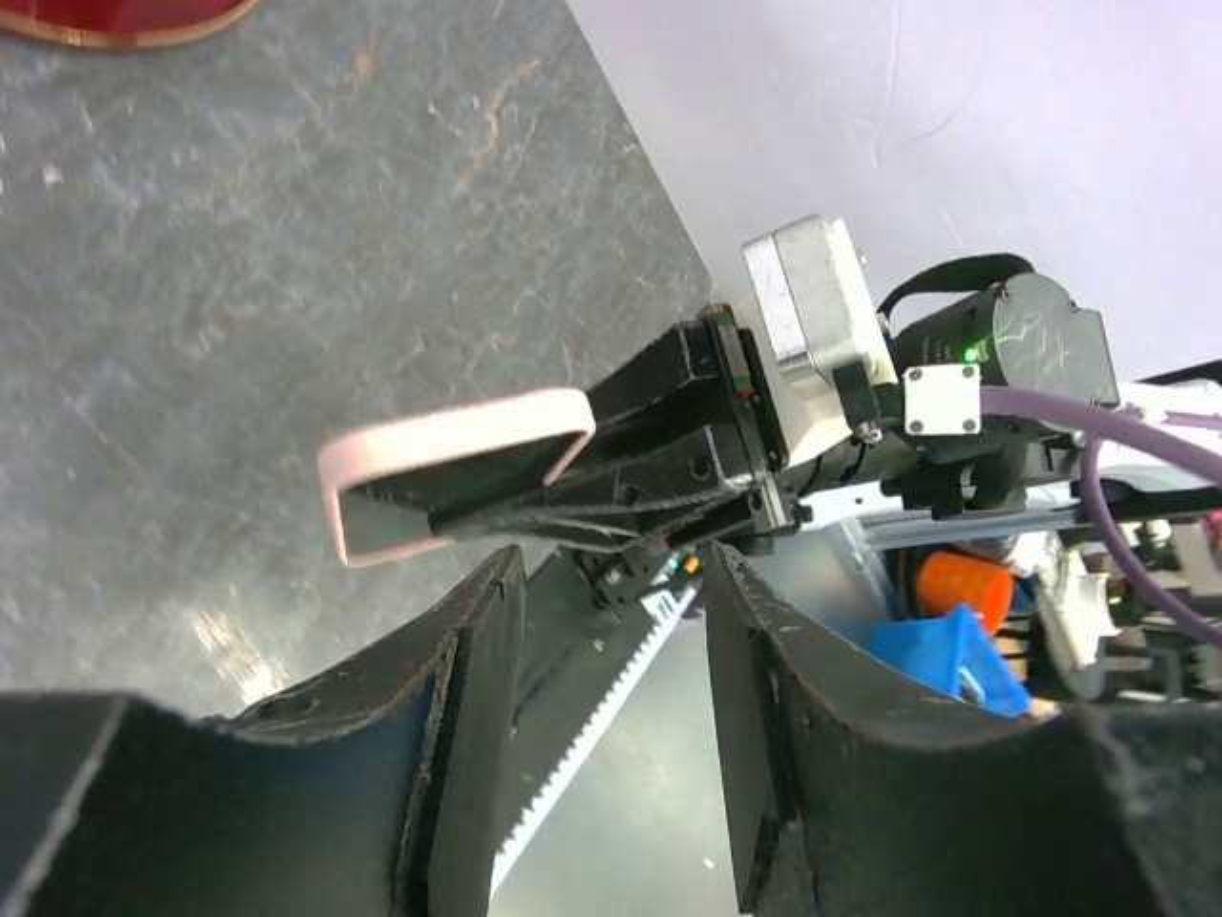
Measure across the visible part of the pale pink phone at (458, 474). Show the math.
Physical size ≈ 7.5 cm
Edge pixels: (324, 505), (583, 447)
Size in pixels = √((583 − 324)² + (505 − 447)²) = 265 px
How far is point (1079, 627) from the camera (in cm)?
133.9
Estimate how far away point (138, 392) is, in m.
0.392
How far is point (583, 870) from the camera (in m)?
0.533
